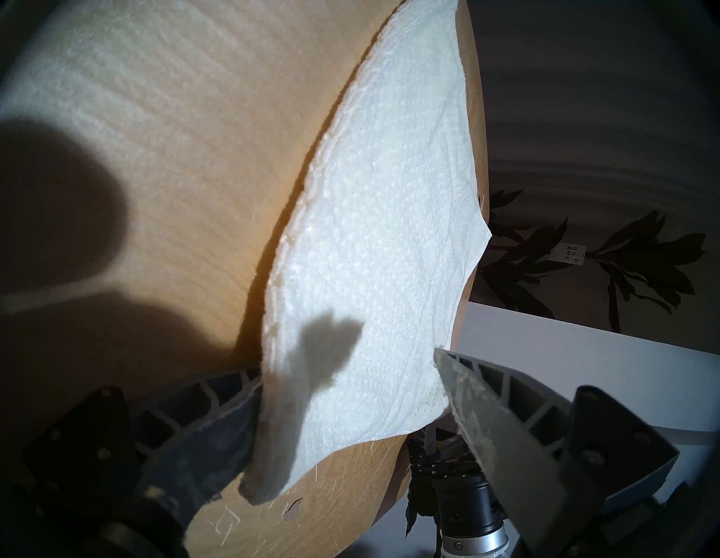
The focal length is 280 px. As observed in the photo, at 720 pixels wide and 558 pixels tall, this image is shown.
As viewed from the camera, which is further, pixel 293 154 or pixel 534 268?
pixel 534 268

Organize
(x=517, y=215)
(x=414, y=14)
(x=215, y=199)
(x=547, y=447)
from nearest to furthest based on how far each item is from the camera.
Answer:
(x=547, y=447) → (x=215, y=199) → (x=414, y=14) → (x=517, y=215)

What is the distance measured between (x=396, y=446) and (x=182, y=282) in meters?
0.315

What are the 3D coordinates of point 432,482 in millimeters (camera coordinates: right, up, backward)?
(95, -254, -308)

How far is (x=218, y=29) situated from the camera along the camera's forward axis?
0.063 meters

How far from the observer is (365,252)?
0.138 m

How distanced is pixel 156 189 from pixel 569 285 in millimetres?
1286

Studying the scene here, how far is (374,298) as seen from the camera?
15.6 cm

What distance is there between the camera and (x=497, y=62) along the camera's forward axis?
69.5 cm

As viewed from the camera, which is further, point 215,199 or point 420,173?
point 420,173

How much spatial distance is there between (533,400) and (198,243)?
10.4cm

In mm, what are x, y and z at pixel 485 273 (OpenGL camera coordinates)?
(555, 17, -1141)

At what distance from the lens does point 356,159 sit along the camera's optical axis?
11.6 cm

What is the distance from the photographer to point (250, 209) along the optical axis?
0.088m

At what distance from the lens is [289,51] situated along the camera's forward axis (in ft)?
0.281

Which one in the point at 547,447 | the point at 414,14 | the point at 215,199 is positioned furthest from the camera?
the point at 414,14

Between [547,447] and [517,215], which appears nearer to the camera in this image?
[547,447]

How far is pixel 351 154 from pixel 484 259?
1.169 m

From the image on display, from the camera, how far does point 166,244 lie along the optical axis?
68 millimetres

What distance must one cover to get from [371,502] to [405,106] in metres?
0.369

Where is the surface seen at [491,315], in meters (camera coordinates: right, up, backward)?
(0.372, -0.104, -0.724)

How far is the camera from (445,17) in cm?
16.7
